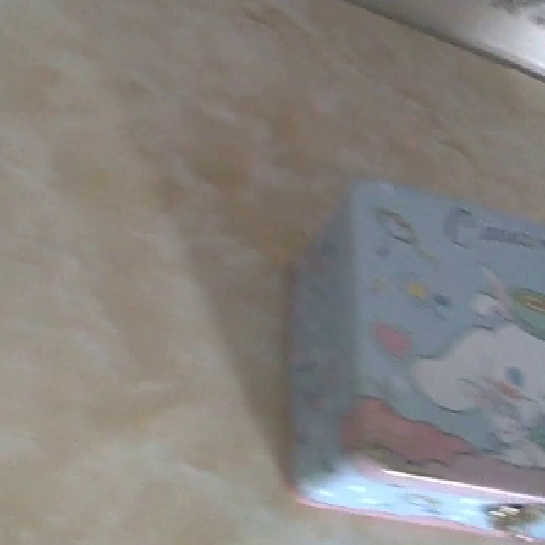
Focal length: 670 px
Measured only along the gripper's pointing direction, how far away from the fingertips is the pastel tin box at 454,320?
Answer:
15.2 centimeters
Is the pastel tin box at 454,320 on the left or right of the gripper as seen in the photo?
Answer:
Right
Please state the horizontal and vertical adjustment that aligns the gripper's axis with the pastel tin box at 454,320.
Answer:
9.4 centimeters right, 9.5 centimeters down
